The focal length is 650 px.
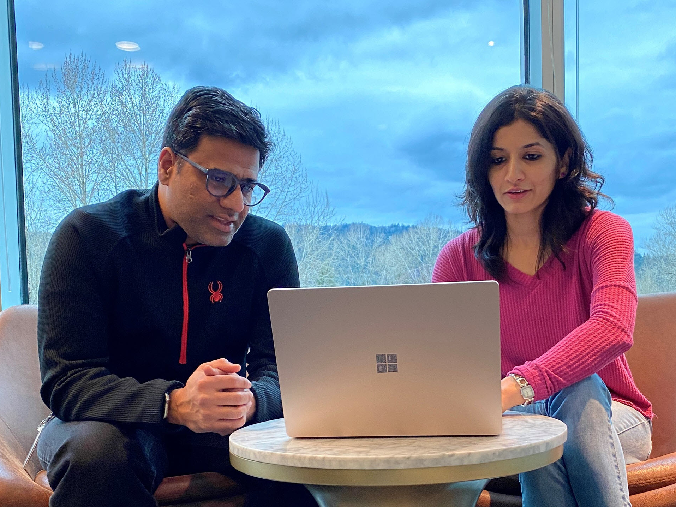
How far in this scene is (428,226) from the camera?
2.52m

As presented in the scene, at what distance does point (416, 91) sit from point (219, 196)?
4.11 feet

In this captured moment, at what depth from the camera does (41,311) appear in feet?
4.77

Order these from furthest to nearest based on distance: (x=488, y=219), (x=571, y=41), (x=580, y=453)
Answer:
(x=571, y=41) → (x=488, y=219) → (x=580, y=453)

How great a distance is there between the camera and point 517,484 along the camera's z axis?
4.91 feet

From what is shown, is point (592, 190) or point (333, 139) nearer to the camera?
point (592, 190)

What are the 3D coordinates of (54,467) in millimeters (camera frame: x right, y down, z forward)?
(-555, 420, 1275)

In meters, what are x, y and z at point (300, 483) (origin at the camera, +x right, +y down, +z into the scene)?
(-0.06, 0.35, 1.00)

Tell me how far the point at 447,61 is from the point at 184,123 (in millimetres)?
1331

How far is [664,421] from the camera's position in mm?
1780

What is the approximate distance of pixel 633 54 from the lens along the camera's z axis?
97.3 inches

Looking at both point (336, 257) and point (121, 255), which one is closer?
point (121, 255)

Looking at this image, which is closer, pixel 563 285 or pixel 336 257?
pixel 563 285

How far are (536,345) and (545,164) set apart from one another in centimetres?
48

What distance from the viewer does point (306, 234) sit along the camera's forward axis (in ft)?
8.35

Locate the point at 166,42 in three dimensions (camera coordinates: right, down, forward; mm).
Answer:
(-671, -827, 2543)

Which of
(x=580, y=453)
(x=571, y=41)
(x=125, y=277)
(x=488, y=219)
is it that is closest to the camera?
(x=580, y=453)

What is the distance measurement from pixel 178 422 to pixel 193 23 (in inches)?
68.7

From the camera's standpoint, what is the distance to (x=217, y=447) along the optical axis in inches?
60.0

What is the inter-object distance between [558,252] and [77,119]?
1.92m

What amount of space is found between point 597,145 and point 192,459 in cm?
188

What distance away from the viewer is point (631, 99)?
8.15 ft

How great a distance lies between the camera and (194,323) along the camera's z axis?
62.4 inches
